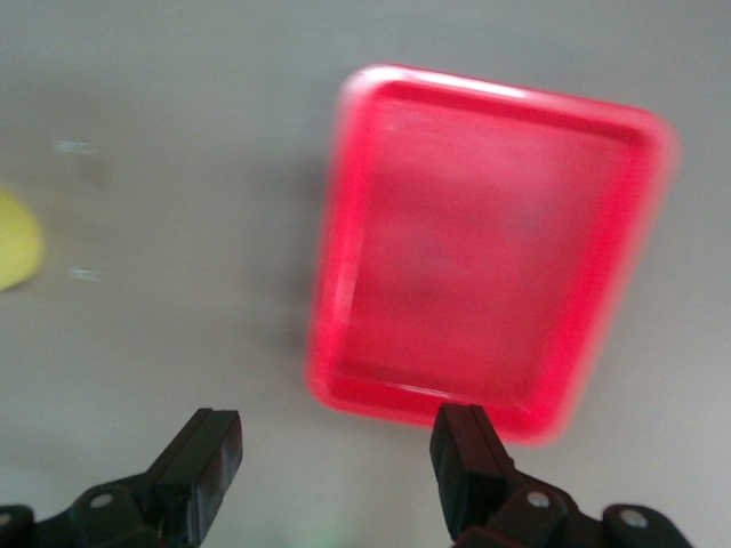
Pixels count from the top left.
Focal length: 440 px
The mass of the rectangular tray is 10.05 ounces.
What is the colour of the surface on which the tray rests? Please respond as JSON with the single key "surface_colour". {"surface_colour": "grey"}
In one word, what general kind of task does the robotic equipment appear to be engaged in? Manipulation
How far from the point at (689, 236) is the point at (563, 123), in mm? Approx. 162 mm
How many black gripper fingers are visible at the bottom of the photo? Two fingers
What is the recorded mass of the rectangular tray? 10.05 ounces
